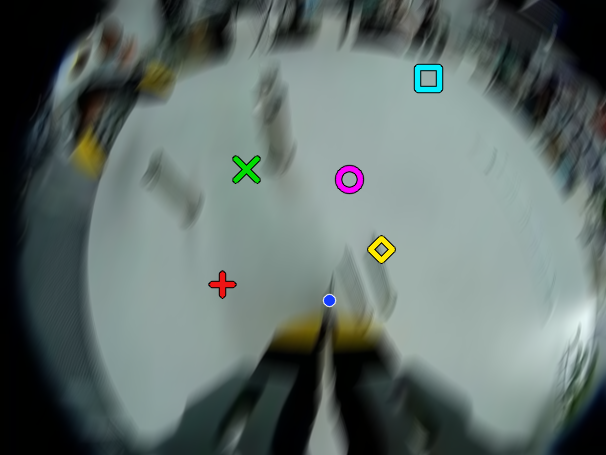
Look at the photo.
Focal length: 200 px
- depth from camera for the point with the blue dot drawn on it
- About 12.7 cm from the camera.
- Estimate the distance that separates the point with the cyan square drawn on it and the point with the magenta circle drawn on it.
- I'd say 37.9 cm.
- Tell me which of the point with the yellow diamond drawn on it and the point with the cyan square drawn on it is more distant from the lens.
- Farther: the point with the cyan square drawn on it
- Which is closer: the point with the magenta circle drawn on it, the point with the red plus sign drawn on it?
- It looks like the point with the red plus sign drawn on it is nearer.
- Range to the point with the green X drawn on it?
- Roughly 16.6 cm.
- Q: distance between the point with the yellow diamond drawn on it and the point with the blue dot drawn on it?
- About 5.3 cm.
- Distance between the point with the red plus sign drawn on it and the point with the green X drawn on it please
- Looks like 10.0 cm.
